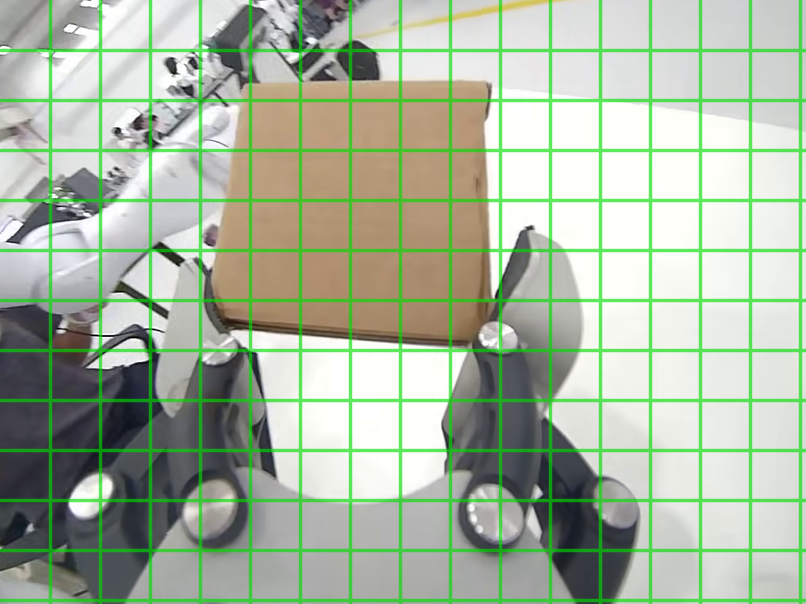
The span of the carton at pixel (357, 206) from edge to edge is 3 inches.
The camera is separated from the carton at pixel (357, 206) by 4 inches.
